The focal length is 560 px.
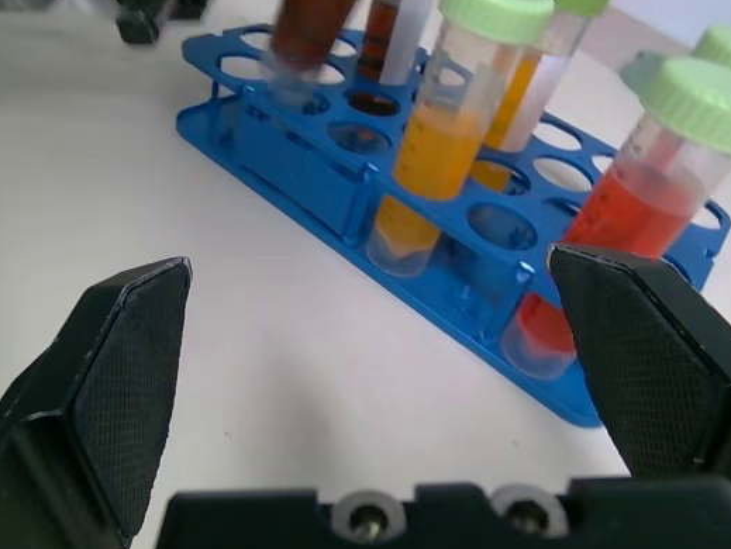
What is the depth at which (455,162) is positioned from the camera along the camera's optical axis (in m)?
0.206

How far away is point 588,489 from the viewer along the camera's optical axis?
5.2 centimetres

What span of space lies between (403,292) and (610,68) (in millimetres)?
402

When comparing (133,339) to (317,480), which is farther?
(317,480)

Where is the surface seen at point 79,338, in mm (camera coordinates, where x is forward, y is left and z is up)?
(67, 35, -8)

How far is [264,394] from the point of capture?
0.186m

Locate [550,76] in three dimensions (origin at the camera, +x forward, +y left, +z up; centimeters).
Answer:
(23.8, -7.8, 8.3)

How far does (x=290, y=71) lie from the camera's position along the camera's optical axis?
226 millimetres

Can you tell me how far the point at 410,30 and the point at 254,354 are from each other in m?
0.167

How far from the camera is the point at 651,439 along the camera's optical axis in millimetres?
76

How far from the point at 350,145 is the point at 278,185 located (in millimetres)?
39

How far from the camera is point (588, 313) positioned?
94 millimetres

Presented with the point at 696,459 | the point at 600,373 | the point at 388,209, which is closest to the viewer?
the point at 696,459

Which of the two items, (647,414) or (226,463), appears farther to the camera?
(226,463)

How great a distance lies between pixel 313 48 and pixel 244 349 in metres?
0.117

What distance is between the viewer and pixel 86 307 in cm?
7.3

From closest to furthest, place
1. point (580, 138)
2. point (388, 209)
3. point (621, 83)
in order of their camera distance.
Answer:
1. point (388, 209)
2. point (580, 138)
3. point (621, 83)

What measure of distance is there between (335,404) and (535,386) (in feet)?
0.260

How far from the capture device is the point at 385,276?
0.782ft

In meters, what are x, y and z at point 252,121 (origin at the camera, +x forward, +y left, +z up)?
(0.243, 0.050, 0.068)

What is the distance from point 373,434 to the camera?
7.39 inches

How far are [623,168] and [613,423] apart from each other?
0.115 meters

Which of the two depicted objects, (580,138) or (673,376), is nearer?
(673,376)
